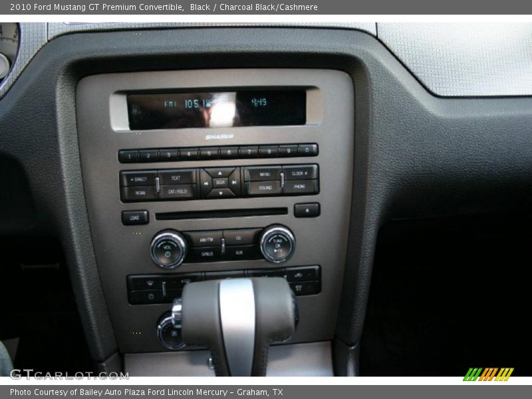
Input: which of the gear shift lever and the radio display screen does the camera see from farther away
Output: the radio display screen
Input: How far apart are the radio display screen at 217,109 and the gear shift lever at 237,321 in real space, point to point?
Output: approximately 20.9 centimetres
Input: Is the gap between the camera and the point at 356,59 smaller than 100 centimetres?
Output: yes
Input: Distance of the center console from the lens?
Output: approximately 71.2 centimetres
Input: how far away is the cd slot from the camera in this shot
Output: approximately 72.8 centimetres
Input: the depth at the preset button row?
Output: approximately 70.3 centimetres
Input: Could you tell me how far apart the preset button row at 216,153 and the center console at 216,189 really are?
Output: approximately 3.5 centimetres
